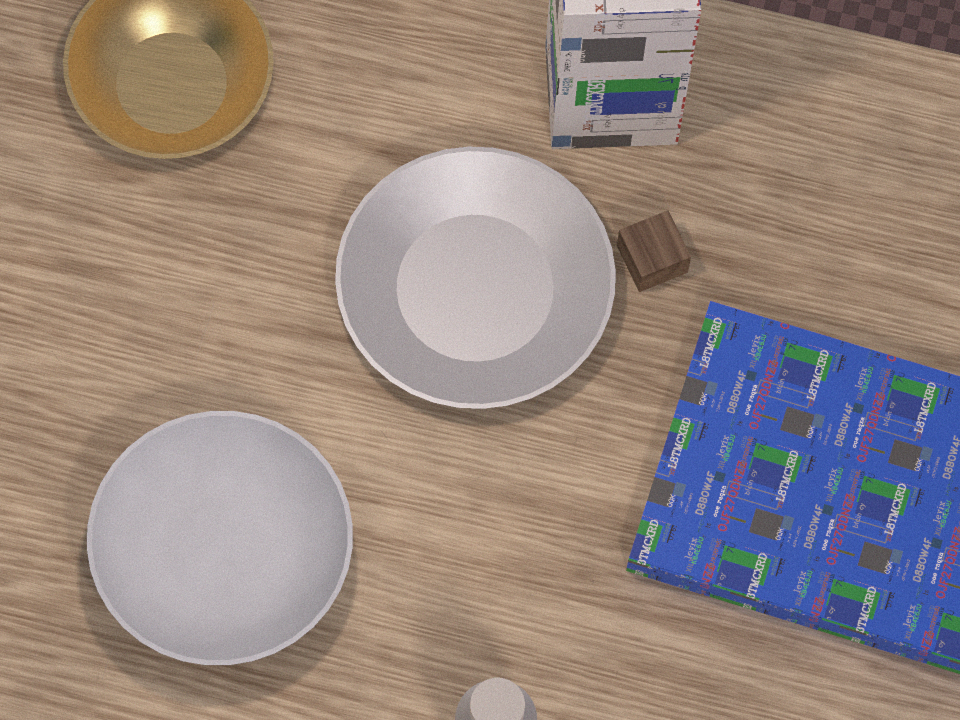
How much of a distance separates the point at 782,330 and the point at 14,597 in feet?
1.568

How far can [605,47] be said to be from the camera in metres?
2.097

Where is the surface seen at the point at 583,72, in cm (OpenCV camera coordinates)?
(6.0, -16.7, 212.8)

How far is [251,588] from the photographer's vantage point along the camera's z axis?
2135mm

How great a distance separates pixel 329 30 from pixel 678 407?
0.328 m

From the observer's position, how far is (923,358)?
7.200 feet

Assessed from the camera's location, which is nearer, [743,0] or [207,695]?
[207,695]

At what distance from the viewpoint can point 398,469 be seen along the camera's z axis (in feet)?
7.104

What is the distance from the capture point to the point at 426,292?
7.213 ft

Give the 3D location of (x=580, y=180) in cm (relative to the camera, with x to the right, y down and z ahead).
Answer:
(6.1, -10.9, 222.9)

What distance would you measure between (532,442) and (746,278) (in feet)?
0.546

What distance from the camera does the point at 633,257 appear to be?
86.01 inches

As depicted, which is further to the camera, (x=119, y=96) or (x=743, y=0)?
(x=743, y=0)

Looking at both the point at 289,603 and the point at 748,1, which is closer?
the point at 289,603

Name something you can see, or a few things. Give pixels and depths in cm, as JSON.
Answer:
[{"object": "block", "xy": [653, 251], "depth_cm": 218.6}]

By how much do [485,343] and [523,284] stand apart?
0.044 meters

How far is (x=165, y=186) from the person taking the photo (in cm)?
222.3

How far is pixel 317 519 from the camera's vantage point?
7.018ft
